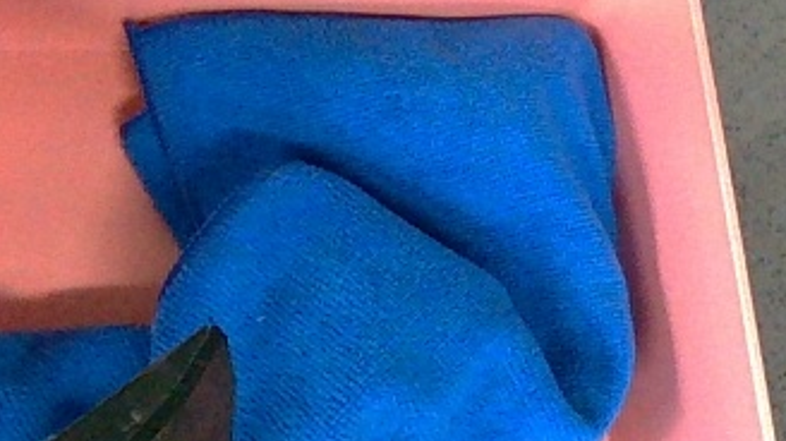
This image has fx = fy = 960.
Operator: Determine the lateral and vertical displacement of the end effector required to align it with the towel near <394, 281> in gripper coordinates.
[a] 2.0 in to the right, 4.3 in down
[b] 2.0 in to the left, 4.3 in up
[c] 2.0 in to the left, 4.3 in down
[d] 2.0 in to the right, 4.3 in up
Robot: c
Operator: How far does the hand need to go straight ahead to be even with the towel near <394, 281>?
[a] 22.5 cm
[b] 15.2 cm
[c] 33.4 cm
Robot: b
